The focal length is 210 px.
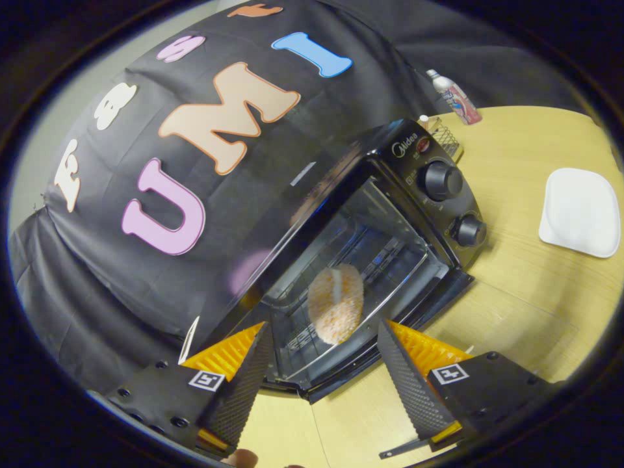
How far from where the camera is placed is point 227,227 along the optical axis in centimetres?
61.2

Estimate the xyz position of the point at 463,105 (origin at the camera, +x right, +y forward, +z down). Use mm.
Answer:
(357, 318, -368)

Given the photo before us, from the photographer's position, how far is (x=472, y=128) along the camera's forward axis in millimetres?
344

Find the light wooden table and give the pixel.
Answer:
(521, 293)

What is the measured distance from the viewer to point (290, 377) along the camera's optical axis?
20.0 centimetres

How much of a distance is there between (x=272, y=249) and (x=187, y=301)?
0.710 metres

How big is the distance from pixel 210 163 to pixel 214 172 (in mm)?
34

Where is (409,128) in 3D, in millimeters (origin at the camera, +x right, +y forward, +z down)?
(68, 124, -88)

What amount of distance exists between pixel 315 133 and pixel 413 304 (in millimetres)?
587

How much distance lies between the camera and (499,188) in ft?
0.717

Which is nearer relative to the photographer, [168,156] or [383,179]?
[383,179]

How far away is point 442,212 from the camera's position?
15.1 cm

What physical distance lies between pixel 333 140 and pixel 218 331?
63.3cm

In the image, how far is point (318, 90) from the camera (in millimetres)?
524

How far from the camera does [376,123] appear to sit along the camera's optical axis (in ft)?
1.989

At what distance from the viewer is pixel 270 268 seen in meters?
0.141

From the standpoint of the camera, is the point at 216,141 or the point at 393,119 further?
the point at 393,119

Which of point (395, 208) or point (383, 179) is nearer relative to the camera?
point (383, 179)
